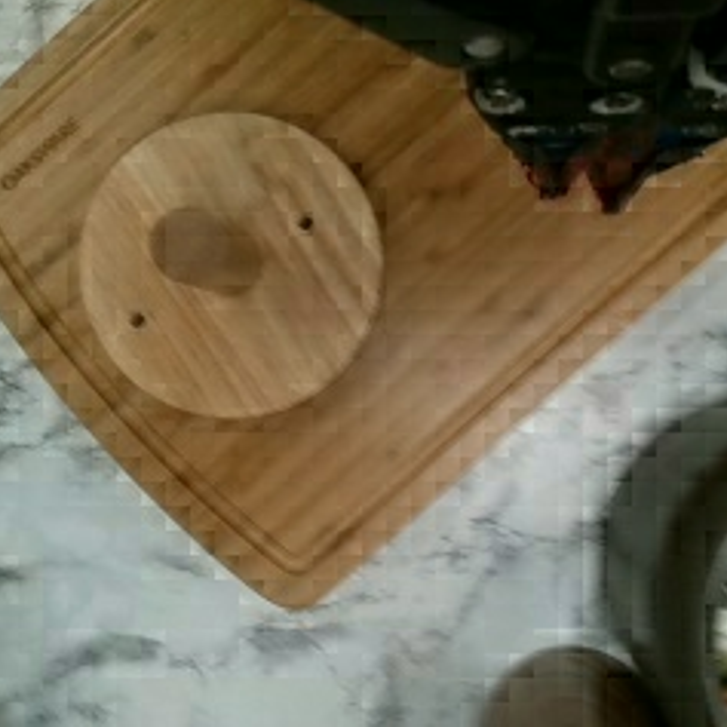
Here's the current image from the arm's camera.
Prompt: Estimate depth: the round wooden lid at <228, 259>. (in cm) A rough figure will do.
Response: That's 38 centimeters.

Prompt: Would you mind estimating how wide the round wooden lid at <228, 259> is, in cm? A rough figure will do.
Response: It measures about 14 centimeters.

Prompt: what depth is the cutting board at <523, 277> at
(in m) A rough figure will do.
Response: About 0.46 meters from the camera.

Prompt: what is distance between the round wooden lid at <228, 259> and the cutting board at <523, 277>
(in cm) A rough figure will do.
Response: I'd say 15 centimeters.

